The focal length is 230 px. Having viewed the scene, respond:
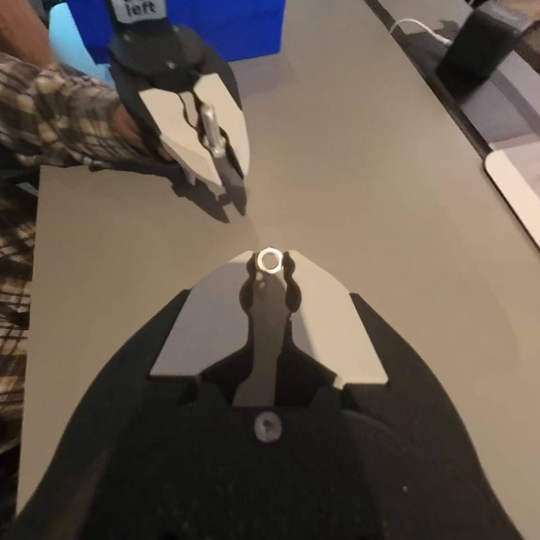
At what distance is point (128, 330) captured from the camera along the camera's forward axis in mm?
236

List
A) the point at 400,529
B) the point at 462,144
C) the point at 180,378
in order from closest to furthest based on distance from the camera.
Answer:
the point at 400,529 → the point at 180,378 → the point at 462,144

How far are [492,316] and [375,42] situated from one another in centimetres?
47.1

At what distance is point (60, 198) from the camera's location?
0.952 feet

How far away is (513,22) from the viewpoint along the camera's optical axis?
0.305 meters

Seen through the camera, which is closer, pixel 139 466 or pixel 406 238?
pixel 139 466

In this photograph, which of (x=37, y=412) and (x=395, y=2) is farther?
(x=395, y=2)

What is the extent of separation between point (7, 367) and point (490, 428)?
0.492 metres

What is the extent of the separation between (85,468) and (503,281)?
0.362 m

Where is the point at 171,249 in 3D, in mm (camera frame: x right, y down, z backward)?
(-116, -24, -266)

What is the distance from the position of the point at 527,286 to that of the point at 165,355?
363 mm

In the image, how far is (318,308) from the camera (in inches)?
3.39

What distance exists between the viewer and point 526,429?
0.206 metres

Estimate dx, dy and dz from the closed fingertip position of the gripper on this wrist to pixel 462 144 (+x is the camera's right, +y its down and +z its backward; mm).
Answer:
(267, -165, -171)

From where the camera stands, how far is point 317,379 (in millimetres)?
66

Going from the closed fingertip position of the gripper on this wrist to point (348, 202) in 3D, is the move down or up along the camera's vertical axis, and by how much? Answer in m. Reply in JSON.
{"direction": "up", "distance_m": 0.076}

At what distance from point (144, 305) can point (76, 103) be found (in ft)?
0.734

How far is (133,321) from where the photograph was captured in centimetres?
23.9

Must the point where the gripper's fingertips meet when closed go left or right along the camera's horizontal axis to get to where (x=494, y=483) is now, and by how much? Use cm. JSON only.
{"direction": "right", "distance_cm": 19.2}

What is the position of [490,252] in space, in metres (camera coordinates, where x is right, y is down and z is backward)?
(0.255, -0.020, -0.262)

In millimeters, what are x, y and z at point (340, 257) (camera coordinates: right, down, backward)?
(81, -14, -262)

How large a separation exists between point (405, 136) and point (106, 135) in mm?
379

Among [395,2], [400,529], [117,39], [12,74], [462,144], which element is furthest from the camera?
[395,2]

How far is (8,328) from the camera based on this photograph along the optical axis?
0.251 meters

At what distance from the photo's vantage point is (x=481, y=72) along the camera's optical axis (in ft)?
1.132

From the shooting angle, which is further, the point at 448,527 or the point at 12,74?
the point at 12,74

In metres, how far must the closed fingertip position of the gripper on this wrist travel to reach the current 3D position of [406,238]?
0.207
